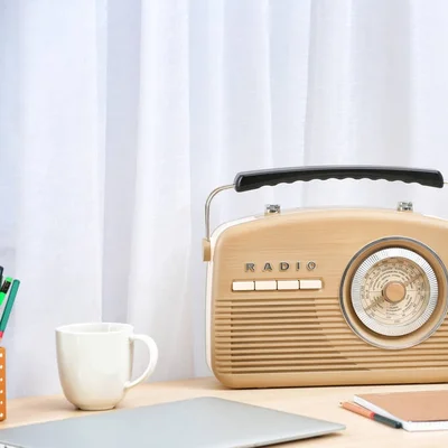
The segment joining the white ceramic cup at [99, 363] and the round tuning dial at [395, 295] has a length of 1.1 feet.
The camera sees the retro radio at a depth of 5.5 feet.
The distance from the camera to the black handle grip is 5.6 feet.
The scene depth at the white ceramic cup is 5.1 feet.
The retro radio at [339, 290] and the pen at [370, 414] are 0.6 feet apart.
The pen at [370, 414] sits 5.0 feet from the camera.
The round tuning dial at [395, 295] is at a depth of 5.5 feet.
The surface at [136, 152] sits 5.7 feet from the camera.
